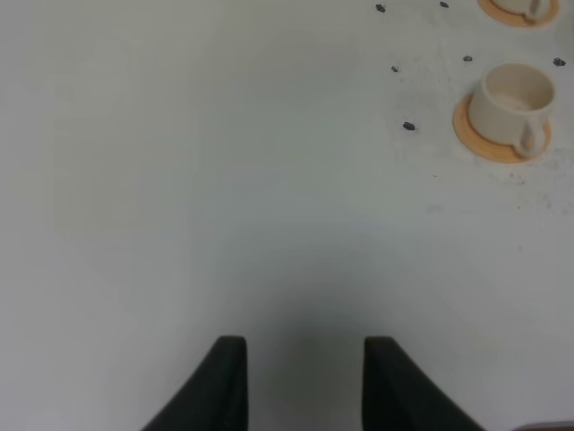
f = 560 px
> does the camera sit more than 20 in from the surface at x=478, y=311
no
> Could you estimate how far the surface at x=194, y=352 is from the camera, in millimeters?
about 256 mm
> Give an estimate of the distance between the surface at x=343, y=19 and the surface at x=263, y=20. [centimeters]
about 6 cm
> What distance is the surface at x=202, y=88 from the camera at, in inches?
about 14 in
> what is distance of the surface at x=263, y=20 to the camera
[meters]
about 0.40 m
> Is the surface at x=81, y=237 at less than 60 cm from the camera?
yes
